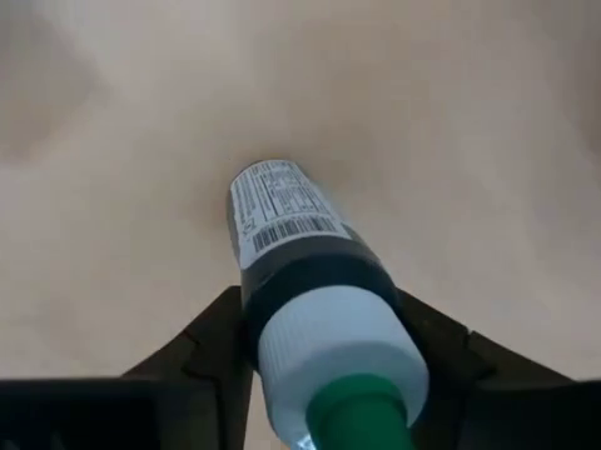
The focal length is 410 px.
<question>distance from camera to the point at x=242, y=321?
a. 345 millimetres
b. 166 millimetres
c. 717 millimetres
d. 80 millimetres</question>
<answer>d.</answer>
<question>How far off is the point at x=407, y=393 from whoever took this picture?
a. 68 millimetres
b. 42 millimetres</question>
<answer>a.</answer>
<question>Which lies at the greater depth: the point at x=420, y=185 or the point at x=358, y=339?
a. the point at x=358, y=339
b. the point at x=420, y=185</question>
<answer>b.</answer>
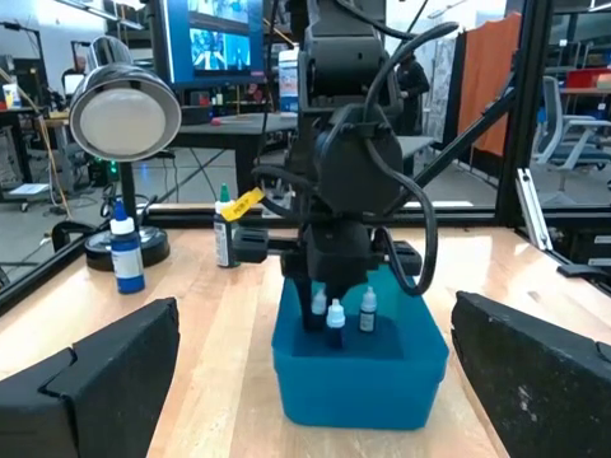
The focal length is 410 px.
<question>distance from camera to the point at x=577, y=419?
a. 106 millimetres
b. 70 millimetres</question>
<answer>b.</answer>
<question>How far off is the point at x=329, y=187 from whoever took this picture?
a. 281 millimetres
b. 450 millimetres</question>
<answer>a.</answer>
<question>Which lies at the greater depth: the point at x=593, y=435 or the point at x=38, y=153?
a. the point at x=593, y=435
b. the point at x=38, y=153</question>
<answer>b.</answer>
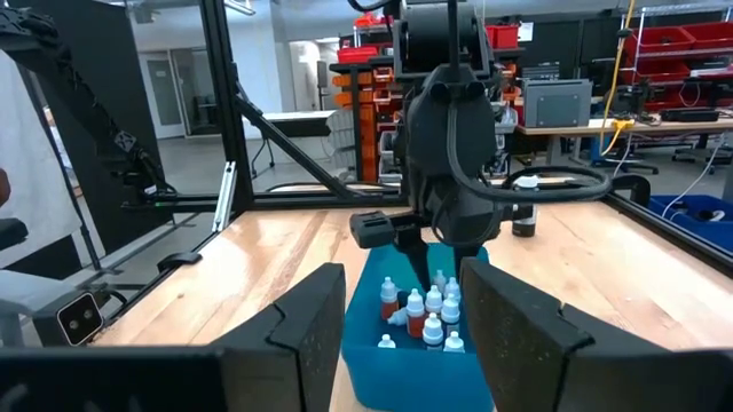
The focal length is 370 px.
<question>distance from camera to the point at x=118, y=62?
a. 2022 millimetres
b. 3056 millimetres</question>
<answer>b.</answer>
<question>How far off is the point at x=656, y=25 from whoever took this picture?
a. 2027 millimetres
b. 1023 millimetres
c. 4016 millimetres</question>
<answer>c.</answer>
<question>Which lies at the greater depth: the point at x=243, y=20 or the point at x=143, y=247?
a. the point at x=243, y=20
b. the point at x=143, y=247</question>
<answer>a.</answer>
